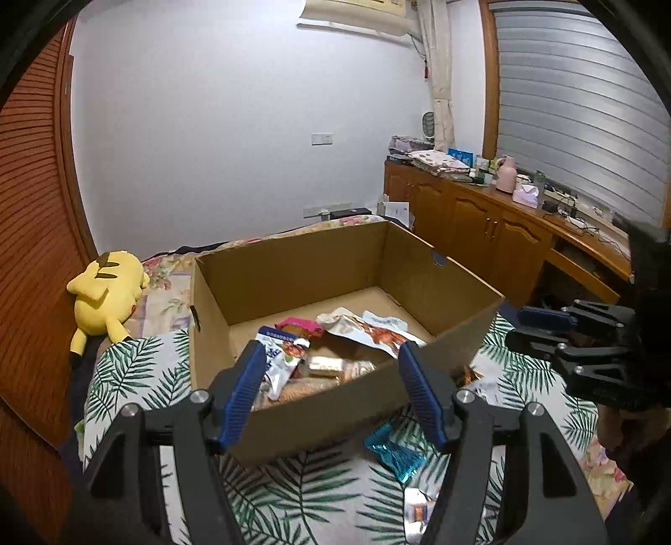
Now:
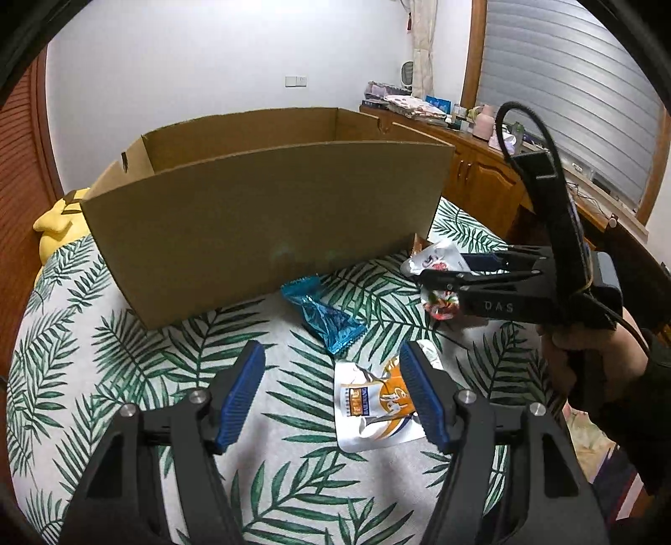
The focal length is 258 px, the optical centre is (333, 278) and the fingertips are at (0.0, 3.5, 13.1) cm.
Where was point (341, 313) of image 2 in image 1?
[406, 450]
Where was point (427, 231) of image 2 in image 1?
[473, 359]
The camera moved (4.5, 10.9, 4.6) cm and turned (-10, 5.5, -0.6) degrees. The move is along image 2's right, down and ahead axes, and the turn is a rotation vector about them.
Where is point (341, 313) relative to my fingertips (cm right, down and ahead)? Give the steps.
In image 1: (406, 450)
Lens distortion: too large to triangulate
Estimated depth ≈ 19.6 cm
Right of the camera = (x - centre x) * depth / focal length = (341 - 333) * 19.6 / 258 = 0.6 cm
Down from the camera = (y - centre y) * depth / focal length = (313 - 278) * 19.6 / 258 = 2.7 cm
Offset = (right, down, depth) - fingertips = (0.6, 2.7, 19.6) - (0.0, 3.5, 13.1) = (0.6, -0.8, 6.5) cm
Between the fingers? no
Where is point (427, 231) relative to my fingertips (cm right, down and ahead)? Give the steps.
In image 1: (473, 359)
Lens distortion: too large to triangulate
Estimated depth ≈ 27.8 cm
Right of the camera ≈ 10.8 cm
Down from the camera ≈ -5.4 cm
Offset = (right, down, depth) - fingertips = (10.8, -5.4, 27.8) - (0.0, 3.5, 13.1) = (10.8, -8.9, 14.7) cm
Between the fingers? no
